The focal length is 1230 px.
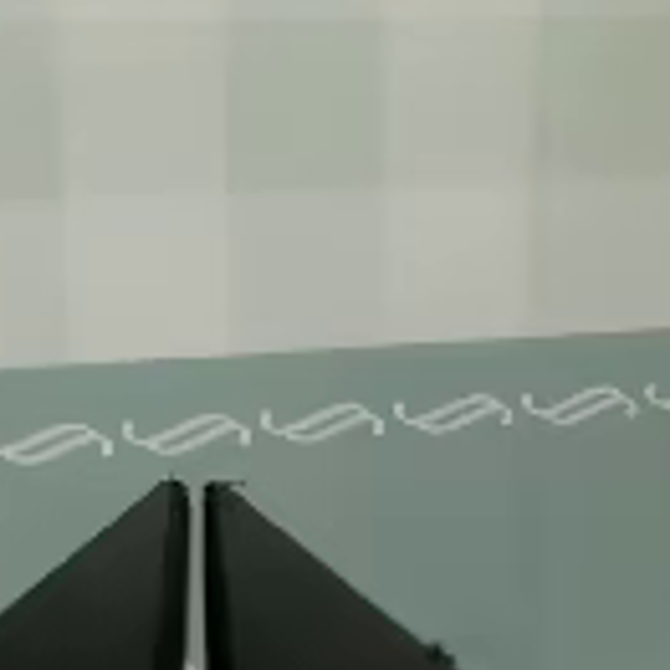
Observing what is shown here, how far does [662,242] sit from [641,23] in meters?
0.057

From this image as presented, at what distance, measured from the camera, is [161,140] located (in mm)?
291

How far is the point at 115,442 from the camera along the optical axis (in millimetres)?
301

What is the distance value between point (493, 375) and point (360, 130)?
0.241ft

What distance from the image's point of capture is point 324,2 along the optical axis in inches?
11.70

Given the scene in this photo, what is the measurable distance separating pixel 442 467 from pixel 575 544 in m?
0.045

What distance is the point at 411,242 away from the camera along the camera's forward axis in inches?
12.34

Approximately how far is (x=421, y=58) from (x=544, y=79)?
0.033 meters

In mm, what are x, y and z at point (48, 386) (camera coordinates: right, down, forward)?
(-69, 12, 294)

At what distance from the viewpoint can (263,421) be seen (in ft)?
1.018

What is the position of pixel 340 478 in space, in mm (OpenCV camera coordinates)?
(1, 37, 318)

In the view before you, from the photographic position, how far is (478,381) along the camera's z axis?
325 millimetres

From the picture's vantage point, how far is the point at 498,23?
0.310 meters

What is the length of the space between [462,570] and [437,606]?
0.012 meters

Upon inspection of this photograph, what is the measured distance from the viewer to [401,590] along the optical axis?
12.87 inches

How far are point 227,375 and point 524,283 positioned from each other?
81mm

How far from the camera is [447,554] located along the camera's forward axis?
329 mm

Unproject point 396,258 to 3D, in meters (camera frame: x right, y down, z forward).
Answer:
(0.015, -0.019, 0.313)
